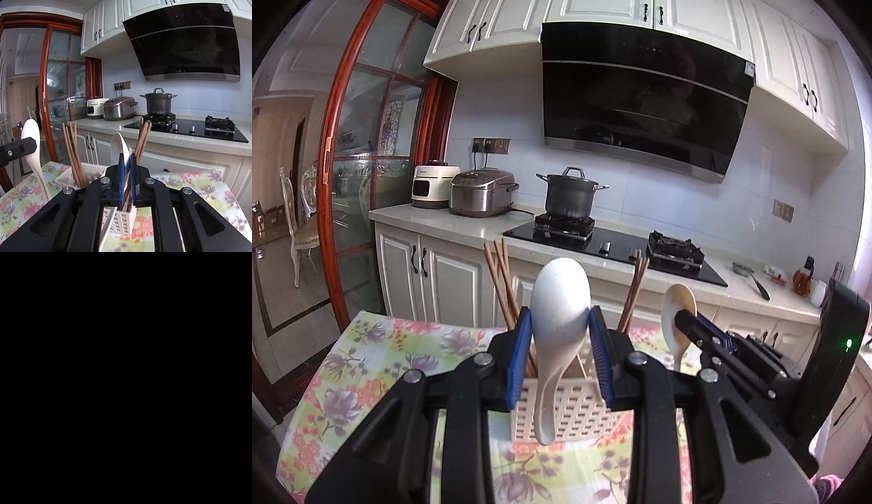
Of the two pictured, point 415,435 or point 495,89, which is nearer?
point 415,435

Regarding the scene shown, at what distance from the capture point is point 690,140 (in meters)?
0.858

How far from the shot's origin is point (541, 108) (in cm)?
113.7

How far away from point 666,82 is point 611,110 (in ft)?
0.934

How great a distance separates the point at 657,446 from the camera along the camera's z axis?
41 millimetres

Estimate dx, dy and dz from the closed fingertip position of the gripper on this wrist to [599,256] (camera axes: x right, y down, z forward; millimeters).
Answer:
(120, -30, 616)

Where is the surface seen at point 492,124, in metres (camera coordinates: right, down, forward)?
(-0.405, -0.780, 1.230)

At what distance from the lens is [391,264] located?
37.84 inches

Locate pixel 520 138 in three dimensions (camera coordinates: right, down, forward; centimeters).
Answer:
(-22.7, -65.3, 121.7)

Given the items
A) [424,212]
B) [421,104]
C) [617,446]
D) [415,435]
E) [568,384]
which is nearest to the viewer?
[415,435]

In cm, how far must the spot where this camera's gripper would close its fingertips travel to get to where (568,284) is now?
2.1

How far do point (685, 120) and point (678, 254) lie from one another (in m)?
0.578

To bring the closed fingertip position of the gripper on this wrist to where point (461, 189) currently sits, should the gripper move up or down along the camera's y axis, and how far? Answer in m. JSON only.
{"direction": "up", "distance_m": 0.324}

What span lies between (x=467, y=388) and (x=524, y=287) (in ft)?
2.411

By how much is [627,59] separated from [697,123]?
0.399m

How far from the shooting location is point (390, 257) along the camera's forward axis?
94.9 centimetres

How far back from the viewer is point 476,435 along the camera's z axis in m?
0.046

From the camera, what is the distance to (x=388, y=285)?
101.6 centimetres

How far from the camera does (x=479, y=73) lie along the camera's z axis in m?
1.070

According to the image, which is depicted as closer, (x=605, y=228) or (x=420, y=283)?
(x=420, y=283)

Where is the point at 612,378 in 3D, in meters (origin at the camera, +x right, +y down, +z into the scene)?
(0.018, 0.042, 0.073)

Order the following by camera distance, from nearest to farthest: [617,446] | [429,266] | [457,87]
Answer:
[617,446] < [429,266] < [457,87]

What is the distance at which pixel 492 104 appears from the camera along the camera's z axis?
1193mm

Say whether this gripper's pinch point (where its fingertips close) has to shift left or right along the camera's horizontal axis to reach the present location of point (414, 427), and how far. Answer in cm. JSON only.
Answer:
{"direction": "left", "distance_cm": 4.2}

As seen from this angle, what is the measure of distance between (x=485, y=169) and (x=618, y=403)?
45.49 inches

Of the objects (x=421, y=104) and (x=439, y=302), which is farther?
(x=421, y=104)

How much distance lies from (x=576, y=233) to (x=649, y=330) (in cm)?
47.3
